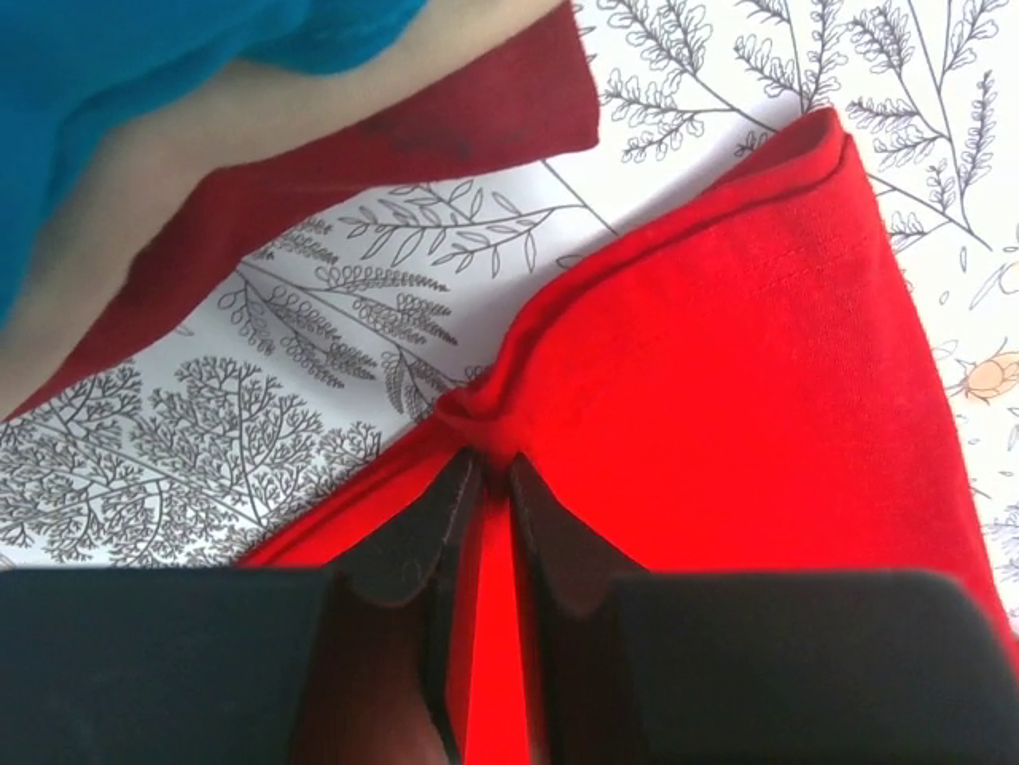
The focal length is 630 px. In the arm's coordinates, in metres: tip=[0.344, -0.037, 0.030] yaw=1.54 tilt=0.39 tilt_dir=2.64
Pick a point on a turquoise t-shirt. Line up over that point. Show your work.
Turquoise t-shirt: at (86, 64)
Going straight down, the gripper lands at: (490, 459)
Offset right in the picture ~ -0.042 m
Offset up in the picture ~ 0.088 m
Picture right, in the arm's axes = (cos(yaw), sin(yaw)) = (cos(1.54), sin(1.54)) = (0.031, 1.000)
Picture up, in the arm's axes = (-sin(yaw), cos(yaw)) = (-1.000, 0.031)
Move = offset right * picture right + offset up * picture up = -0.042 * (0.031, 1.000) + 0.088 * (-1.000, 0.031) = (-0.089, -0.039) m
Target = tip + move = (0.344, -0.037) + (-0.089, -0.039) = (0.255, -0.076) m
Length of the move = sqrt((-0.089)**2 + (-0.039)**2) = 0.097 m
Lined up before the move (within 0.02 m)? 0.097 >= 0.02, so no
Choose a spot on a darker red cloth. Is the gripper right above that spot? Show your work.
Darker red cloth: at (521, 107)
Going straight down, the gripper lands at: (490, 459)
Offset right in the picture ~ 0.004 m
Offset up in the picture ~ 0.079 m
Picture right, in the arm's axes = (cos(yaw), sin(yaw)) = (cos(1.54), sin(1.54)) = (0.031, 1.000)
Picture up, in the arm's axes = (-sin(yaw), cos(yaw)) = (-1.000, 0.031)
Move = offset right * picture right + offset up * picture up = 0.004 * (0.031, 1.000) + 0.079 * (-1.000, 0.031) = (-0.079, 0.006) m
Target = tip + move = (0.344, -0.037) + (-0.079, 0.006) = (0.265, -0.031) m
Length of the move = sqrt((-0.079)**2 + 0.006**2) = 0.079 m
Lined up (within 0.02 m)? 0.079 >= 0.02, so no
